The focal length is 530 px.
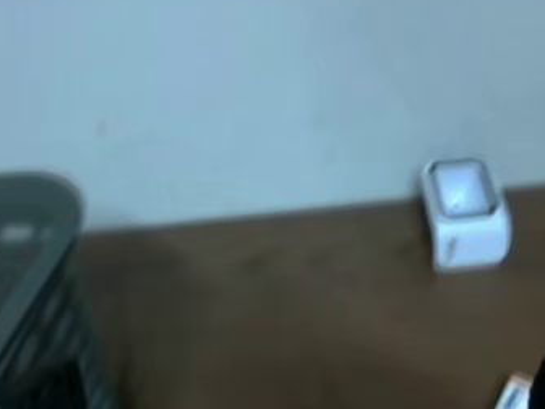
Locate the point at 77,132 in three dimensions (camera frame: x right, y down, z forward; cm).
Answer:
(-24.3, -9.0, 67.1)

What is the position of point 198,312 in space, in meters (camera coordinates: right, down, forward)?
(-0.087, 0.128, 0.635)

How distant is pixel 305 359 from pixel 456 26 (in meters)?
0.41

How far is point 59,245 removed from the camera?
341mm

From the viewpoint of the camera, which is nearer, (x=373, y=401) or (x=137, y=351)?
(x=373, y=401)

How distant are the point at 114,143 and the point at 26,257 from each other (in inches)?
10.96

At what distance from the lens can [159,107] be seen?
2.125 ft

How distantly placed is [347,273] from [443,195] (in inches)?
5.92

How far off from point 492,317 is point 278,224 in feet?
0.99

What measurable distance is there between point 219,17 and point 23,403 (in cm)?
55.0

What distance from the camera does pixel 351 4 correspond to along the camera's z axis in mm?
565

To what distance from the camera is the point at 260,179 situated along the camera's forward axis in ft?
2.34

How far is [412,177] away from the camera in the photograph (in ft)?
2.34

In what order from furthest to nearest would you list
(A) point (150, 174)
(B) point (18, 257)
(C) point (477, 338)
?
(A) point (150, 174)
(C) point (477, 338)
(B) point (18, 257)

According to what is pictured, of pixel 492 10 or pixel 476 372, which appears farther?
pixel 492 10

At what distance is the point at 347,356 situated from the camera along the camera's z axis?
1.848 feet

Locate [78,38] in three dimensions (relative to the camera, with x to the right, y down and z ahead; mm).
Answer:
(-216, -186, 597)

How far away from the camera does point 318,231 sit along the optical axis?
71.2cm

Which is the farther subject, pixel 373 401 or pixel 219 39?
pixel 219 39

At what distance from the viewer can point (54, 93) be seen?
639 mm

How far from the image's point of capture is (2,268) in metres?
0.44

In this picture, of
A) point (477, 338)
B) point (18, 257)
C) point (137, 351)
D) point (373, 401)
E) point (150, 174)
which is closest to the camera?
point (18, 257)

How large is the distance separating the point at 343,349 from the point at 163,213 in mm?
327
